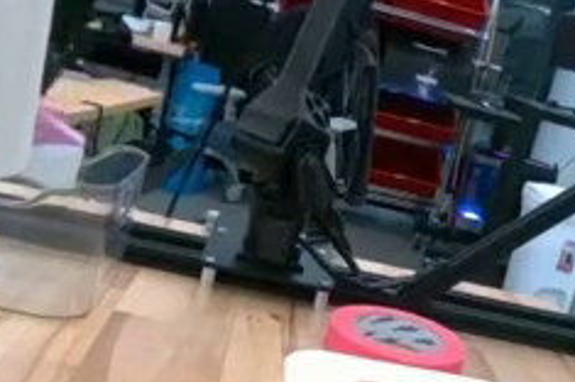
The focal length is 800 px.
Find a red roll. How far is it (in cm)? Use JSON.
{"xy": [373, 331], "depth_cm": 65.7}
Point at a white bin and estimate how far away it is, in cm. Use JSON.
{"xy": [546, 270], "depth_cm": 364.7}
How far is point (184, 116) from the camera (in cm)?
374.4
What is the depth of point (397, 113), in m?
4.878
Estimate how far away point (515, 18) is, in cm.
497.6
